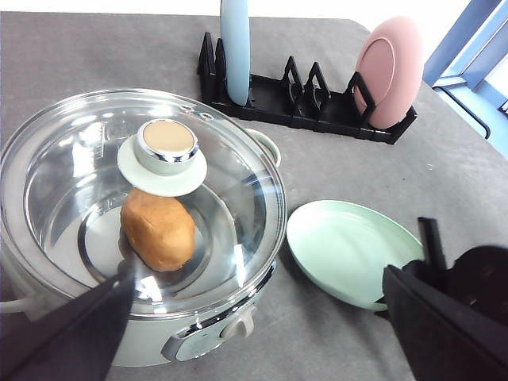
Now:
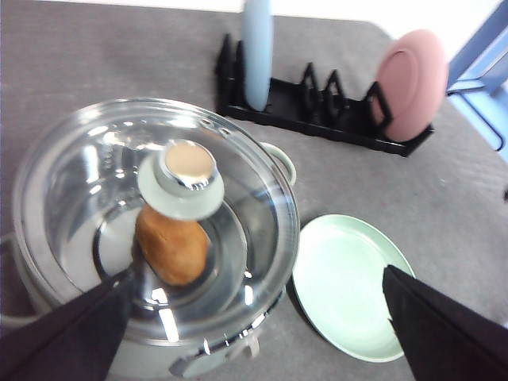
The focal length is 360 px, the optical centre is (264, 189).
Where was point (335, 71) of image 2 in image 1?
[315, 64]
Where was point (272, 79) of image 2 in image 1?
[253, 75]
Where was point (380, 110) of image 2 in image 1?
[362, 99]
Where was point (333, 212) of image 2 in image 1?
[323, 198]
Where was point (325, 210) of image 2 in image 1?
[315, 198]
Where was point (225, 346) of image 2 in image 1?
[217, 321]
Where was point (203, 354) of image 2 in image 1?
[195, 330]
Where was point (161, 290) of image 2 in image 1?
[151, 278]
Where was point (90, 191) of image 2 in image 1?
[74, 186]
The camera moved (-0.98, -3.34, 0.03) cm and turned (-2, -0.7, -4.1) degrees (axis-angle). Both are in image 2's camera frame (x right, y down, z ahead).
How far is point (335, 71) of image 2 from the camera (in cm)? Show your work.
In image 1: (315, 64)
Lens distortion: small
With the camera's turn undone = (315, 64) rotated by (2, 0.7, 4.1) degrees = (330, 54)
Shift in y = 54 - 71 = -17 px
Pixels from centre = 54 - 189 = -135 px
Depth = (focal length × move down - pixels from centre × move ahead) / shift = (360 × (-3.34) - (-135) × 0.03) / (-17) = (-1202.4 - (-4.05)) / (-17) = -1198.35 / (-17) = 70.5 cm
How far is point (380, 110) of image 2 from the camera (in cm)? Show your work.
In image 1: (362, 99)
Lens distortion: small
With the camera's turn undone = (362, 99) rotated by (2, 0.7, 4.1) degrees = (374, 93)
Shift in y = 93 - 110 = -17 px
Pixels from centre = 93 - 189 = -96 px
Depth = (focal length × move down - pixels from centre × move ahead) / shift = (360 × (-3.34) - (-96) × 0.03) / (-17) = (-1202.4 - (-2.88)) / (-17) = -1199.52 / (-17) = 70.6 cm
